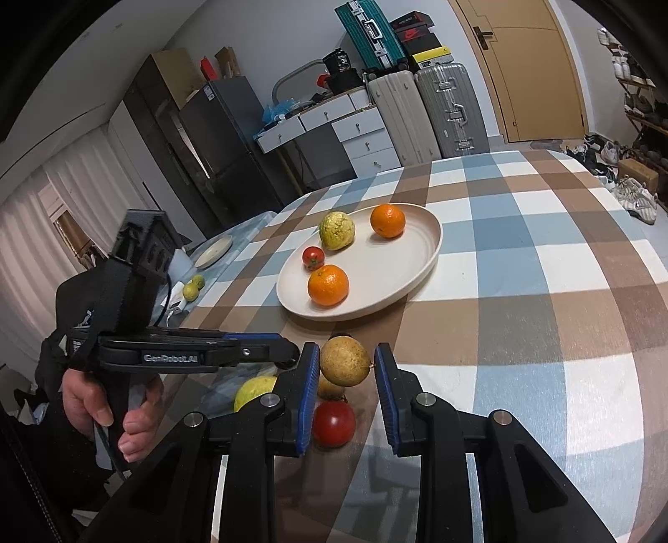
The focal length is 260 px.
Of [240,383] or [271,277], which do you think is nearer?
[240,383]

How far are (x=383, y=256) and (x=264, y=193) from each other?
96.05 inches

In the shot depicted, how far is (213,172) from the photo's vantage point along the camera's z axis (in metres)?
2.347

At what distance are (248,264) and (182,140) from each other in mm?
2861

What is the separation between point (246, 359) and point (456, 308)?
0.563ft

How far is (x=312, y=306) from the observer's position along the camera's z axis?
276 mm

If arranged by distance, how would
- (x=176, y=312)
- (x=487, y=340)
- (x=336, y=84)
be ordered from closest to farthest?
(x=487, y=340) < (x=176, y=312) < (x=336, y=84)

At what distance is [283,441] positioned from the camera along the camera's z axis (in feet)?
0.216

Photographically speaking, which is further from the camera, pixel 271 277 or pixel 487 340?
pixel 271 277

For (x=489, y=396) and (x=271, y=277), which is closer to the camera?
(x=489, y=396)

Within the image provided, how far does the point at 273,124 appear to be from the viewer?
1.944m

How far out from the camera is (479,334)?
0.176m

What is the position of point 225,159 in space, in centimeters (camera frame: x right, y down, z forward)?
(-122.9, -132.5, 217.3)

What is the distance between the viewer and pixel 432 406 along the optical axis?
0.074 m

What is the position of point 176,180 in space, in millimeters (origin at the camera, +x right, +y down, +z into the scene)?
(-2200, -1405, 2576)

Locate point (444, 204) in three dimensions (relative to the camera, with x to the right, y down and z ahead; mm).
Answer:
(144, -124, 340)

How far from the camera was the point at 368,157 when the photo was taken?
1.829 meters

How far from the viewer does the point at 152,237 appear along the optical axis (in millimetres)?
98

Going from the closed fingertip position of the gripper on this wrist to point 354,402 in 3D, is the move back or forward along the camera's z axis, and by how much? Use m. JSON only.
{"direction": "forward", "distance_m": 0.051}

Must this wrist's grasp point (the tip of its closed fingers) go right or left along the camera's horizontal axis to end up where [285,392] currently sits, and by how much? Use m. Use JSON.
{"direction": "left", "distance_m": 0.024}

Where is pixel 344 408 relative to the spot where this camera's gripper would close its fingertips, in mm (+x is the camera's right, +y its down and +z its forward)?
(-2, 41, 25)

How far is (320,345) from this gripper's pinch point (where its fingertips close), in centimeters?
11.8

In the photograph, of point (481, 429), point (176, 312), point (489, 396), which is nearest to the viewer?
point (481, 429)

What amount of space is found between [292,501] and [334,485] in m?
0.035

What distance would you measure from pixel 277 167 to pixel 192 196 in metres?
1.303

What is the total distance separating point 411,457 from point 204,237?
3.782 m

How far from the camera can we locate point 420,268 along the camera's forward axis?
0.255 m
